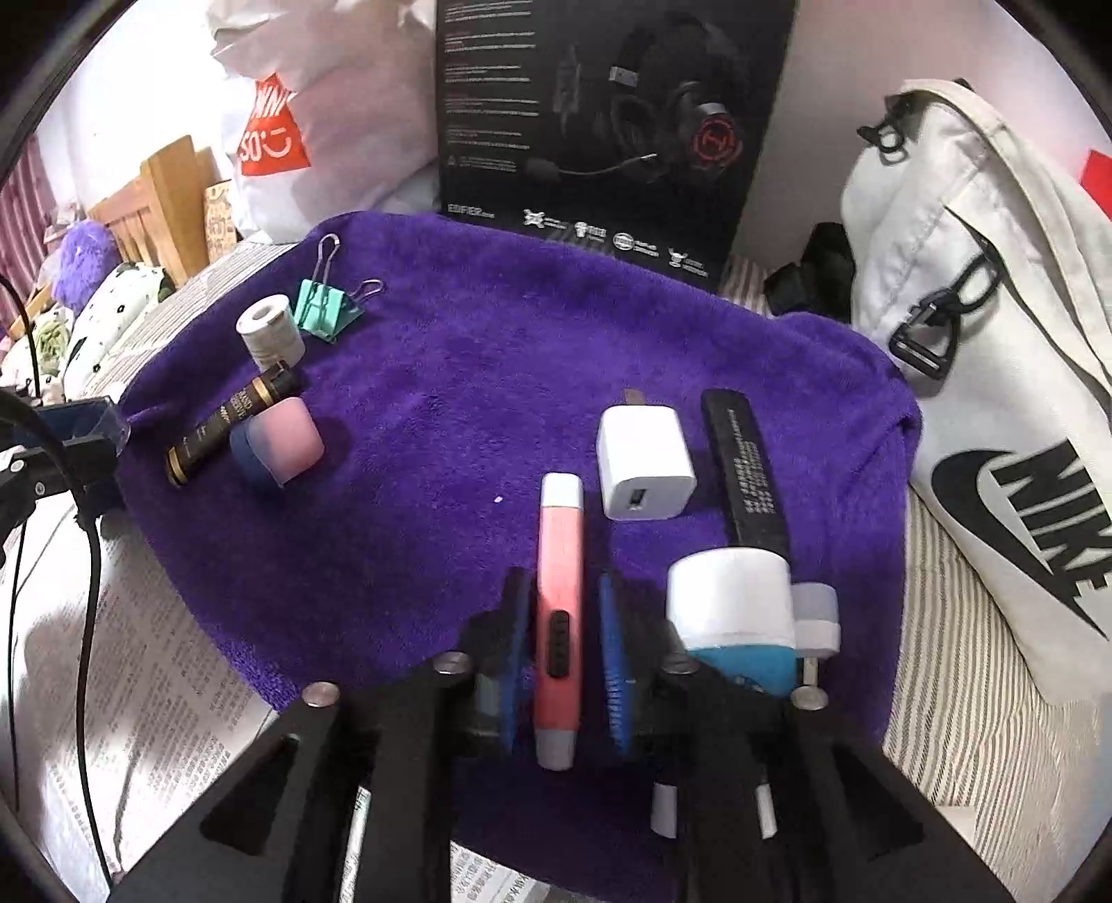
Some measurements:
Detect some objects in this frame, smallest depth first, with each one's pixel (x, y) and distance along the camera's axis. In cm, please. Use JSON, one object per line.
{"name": "white power adapter", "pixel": [646, 472], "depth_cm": 12.3}
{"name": "white tape roll", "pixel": [267, 328], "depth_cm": 15.4}
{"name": "black gold tube", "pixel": [279, 382], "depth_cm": 16.1}
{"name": "purple towel", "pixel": [487, 363], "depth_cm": 18.3}
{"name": "teal binder clip", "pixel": [323, 310], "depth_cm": 18.4}

